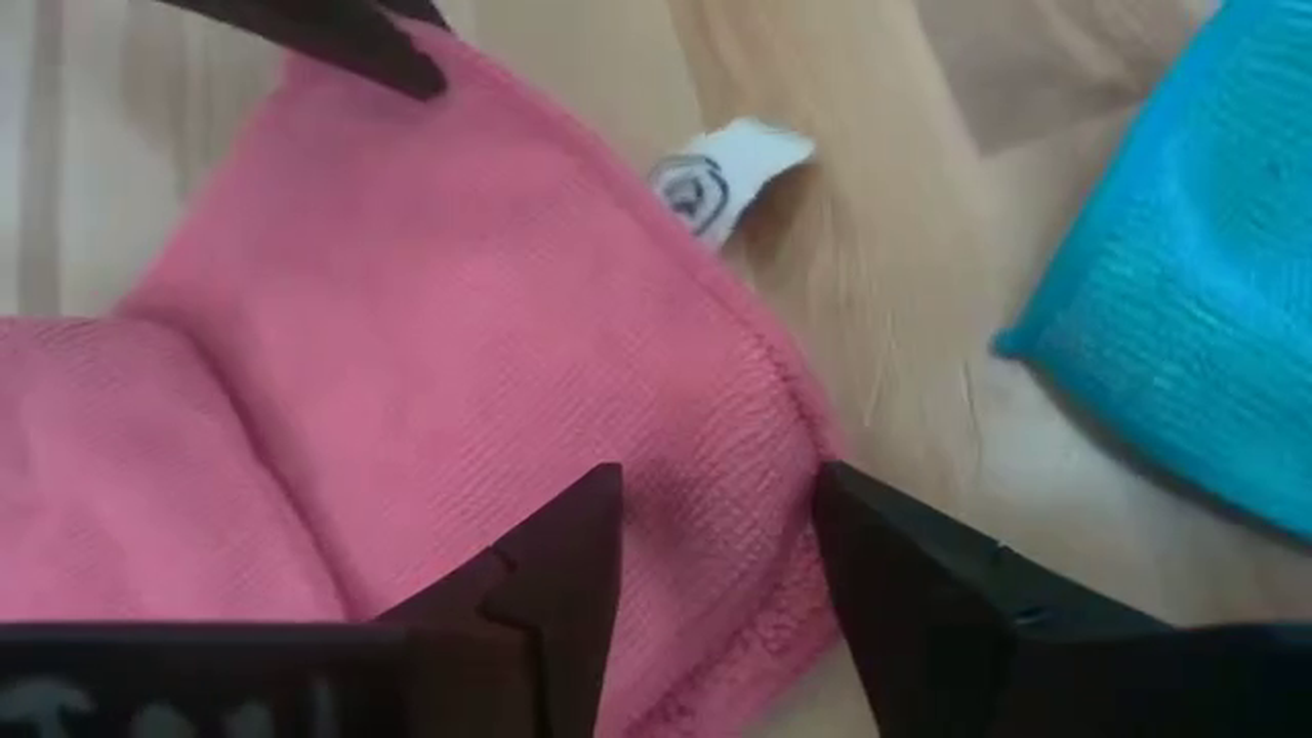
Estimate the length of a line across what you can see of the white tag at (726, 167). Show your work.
Physical span ≈ 2.4 cm
Endpoints: (679, 215), (769, 125)
Apparent span = √((769 - 679)² + (215 - 125)²) = 127 px
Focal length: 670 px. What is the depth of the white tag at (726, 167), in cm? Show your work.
Depth = focal length · physical span / apparent span = 670 · 2.4 / 127 = 12.7 cm
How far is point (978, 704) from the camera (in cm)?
6.3
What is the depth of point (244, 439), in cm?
14.3
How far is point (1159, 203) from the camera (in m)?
0.093
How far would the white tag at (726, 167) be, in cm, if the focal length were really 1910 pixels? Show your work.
Depth = focal length · physical span / apparent span = 1910 · 2.4 / 127 = 36.1 cm
